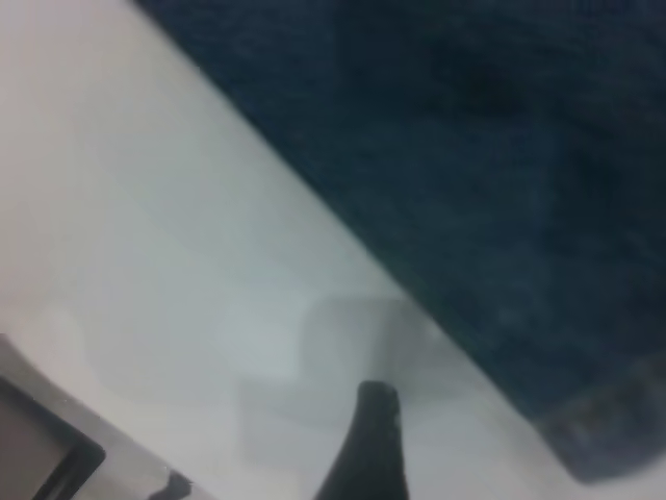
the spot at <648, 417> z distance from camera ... 0.119 m
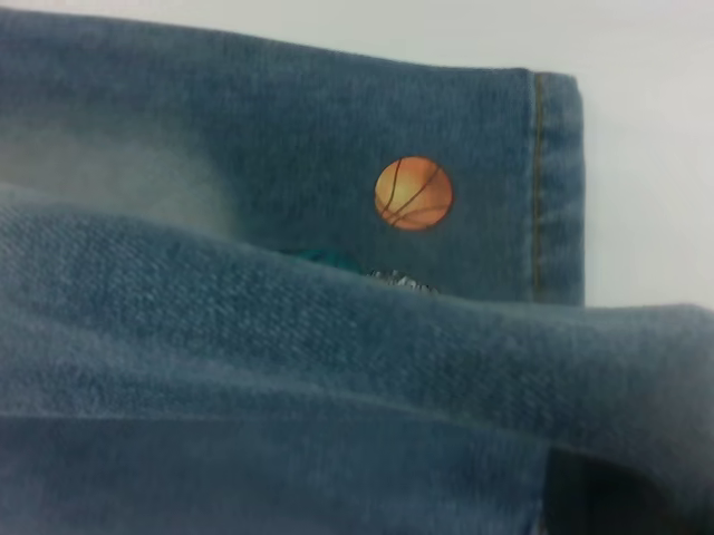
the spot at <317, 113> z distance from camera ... 0.288 m
